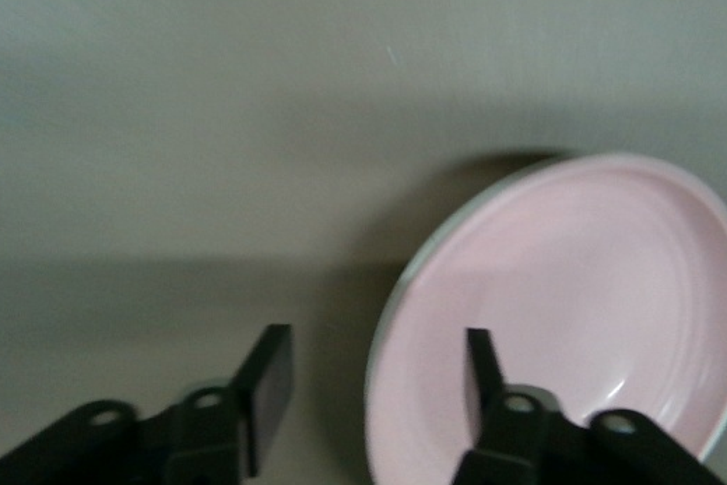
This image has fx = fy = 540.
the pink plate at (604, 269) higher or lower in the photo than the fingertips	higher
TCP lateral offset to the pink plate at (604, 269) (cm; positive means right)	10
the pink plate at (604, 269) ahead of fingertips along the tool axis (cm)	9
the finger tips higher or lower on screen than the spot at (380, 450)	higher
